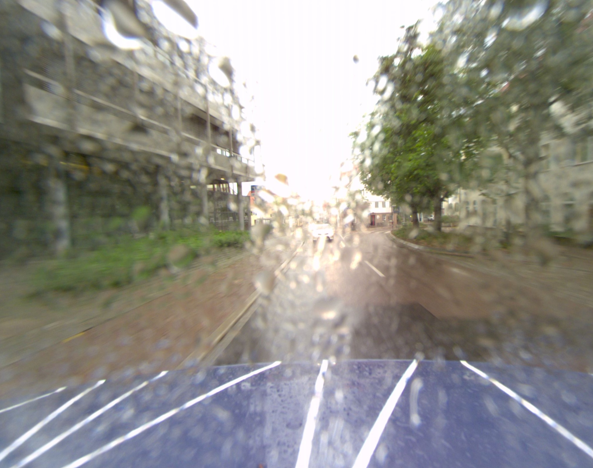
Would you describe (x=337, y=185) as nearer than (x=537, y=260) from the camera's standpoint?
No

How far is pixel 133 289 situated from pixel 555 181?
2053 cm

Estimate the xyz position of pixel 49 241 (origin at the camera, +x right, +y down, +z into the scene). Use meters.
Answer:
(-10.26, 0.27, 12.64)

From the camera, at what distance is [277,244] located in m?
19.4

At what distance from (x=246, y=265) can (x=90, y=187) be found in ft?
30.4

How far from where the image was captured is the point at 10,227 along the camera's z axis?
37.5 feet

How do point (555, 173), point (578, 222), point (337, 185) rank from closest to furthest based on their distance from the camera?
1. point (578, 222)
2. point (555, 173)
3. point (337, 185)

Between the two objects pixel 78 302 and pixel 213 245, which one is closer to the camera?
pixel 78 302

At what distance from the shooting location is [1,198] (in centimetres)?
1121

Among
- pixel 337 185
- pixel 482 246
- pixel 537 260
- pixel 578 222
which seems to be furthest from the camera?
pixel 337 185

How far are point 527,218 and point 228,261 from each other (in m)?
11.1

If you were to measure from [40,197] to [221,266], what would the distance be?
8.39 metres

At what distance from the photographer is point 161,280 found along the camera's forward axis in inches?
287

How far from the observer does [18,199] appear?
1188 cm

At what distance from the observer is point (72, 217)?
531 inches

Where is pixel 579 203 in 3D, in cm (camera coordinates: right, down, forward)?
(1480, -160, 1232)

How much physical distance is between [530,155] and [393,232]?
17.9m

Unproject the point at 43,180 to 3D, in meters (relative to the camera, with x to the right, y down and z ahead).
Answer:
(-10.36, -2.23, 12.42)

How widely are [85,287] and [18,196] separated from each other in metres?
9.96

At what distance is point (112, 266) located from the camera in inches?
243

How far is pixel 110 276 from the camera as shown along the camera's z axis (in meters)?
5.64

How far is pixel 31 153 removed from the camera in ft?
40.2

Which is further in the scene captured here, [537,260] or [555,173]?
[555,173]
